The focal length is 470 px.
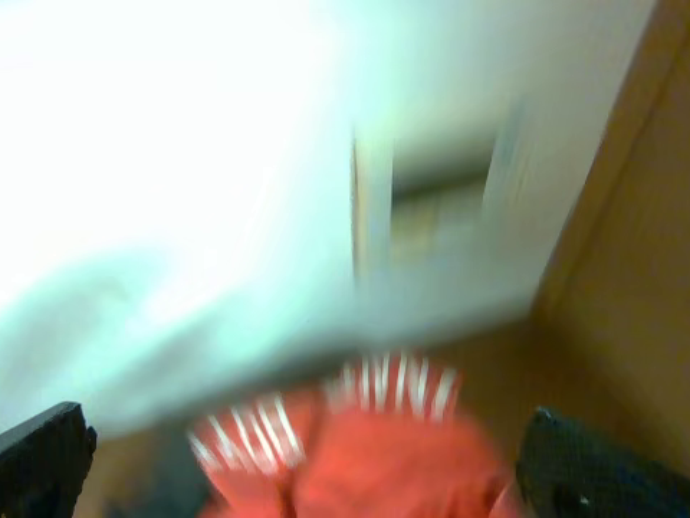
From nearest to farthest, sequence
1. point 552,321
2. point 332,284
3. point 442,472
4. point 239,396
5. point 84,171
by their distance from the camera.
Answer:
point 84,171, point 442,472, point 332,284, point 239,396, point 552,321

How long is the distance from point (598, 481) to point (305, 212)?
288mm

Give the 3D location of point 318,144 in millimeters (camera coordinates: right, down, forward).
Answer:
(-18, -76, 308)

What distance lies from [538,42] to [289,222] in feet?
0.67

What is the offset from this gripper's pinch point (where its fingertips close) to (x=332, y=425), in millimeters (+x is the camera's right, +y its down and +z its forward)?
(0, 68, 193)

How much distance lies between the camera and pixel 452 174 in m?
0.35

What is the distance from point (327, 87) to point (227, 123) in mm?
64

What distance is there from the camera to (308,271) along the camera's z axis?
394 millimetres

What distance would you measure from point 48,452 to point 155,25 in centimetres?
21.8

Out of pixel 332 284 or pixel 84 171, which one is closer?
pixel 84 171

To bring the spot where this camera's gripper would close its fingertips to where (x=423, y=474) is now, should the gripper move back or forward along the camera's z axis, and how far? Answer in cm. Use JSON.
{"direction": "forward", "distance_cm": 18.8}

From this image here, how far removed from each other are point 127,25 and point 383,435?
10.50 inches

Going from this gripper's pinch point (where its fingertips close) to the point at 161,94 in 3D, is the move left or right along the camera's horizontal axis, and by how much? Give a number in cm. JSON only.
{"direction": "left", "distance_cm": 9.4}

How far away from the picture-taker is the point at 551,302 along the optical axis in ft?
1.73

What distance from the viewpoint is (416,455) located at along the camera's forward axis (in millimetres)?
286

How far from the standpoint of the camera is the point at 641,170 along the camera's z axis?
1.309ft

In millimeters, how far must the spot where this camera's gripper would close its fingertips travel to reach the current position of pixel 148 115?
224

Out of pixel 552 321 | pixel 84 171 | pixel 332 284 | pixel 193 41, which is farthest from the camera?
pixel 552 321

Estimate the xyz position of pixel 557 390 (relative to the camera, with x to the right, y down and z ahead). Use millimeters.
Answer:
(201, 126, 463)

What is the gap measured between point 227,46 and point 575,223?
36.3 cm

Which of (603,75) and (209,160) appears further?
(603,75)

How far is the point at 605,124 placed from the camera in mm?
377

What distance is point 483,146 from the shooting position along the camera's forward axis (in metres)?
0.34

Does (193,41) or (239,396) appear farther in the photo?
(239,396)

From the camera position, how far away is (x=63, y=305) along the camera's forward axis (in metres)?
0.33

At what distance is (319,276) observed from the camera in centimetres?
40.3

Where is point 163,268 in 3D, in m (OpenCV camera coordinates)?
(-0.136, 0.007, 0.338)
